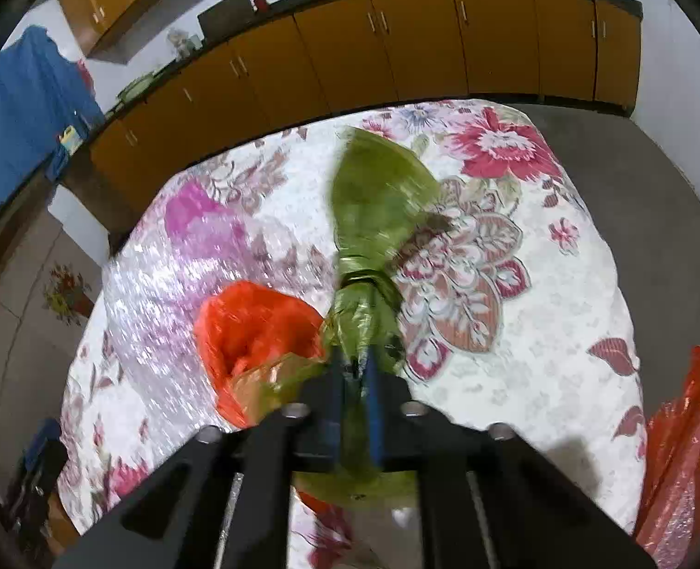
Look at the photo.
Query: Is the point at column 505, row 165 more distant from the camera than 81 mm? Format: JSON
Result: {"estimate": true}
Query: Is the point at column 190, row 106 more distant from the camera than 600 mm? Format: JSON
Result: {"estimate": true}
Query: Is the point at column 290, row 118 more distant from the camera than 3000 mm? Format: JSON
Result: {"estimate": false}
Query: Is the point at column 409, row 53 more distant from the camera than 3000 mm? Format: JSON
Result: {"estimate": false}
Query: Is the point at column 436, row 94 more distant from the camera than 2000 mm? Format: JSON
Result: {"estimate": false}
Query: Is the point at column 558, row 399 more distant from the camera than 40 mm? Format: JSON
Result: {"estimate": true}
